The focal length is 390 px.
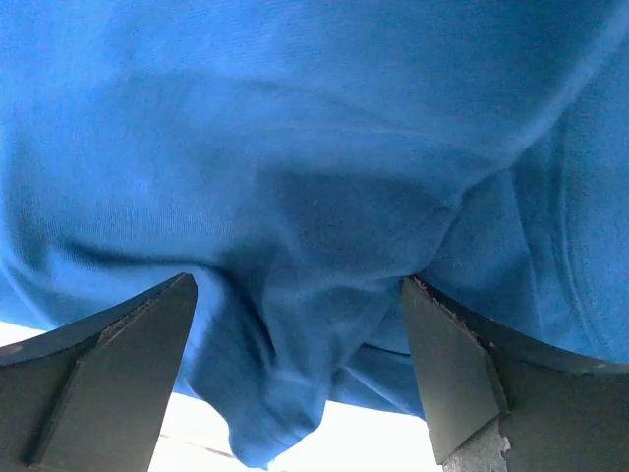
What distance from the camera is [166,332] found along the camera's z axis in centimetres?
12.0

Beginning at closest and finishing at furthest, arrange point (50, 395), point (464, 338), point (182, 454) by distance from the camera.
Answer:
point (50, 395), point (464, 338), point (182, 454)

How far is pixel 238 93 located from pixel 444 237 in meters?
0.081

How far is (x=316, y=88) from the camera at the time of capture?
0.364ft

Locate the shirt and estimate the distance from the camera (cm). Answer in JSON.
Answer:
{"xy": [286, 394], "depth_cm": 17.1}

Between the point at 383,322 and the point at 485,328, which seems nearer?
the point at 485,328

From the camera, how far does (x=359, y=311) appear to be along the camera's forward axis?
5.78 inches

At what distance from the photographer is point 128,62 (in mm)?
125

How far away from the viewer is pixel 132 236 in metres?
0.153

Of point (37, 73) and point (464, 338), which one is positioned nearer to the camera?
point (464, 338)

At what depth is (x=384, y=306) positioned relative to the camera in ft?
0.477

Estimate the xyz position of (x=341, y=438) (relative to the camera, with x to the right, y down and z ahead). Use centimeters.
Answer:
(1.6, 11.6, 22.6)

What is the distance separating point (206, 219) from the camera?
0.468 feet

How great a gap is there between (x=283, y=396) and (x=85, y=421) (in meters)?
0.105

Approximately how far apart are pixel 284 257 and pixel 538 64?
0.312ft

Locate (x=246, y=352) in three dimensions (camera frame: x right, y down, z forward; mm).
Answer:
(-30, 48, 165)

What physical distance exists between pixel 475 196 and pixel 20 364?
11.9 centimetres

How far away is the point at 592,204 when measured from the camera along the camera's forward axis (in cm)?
10.9
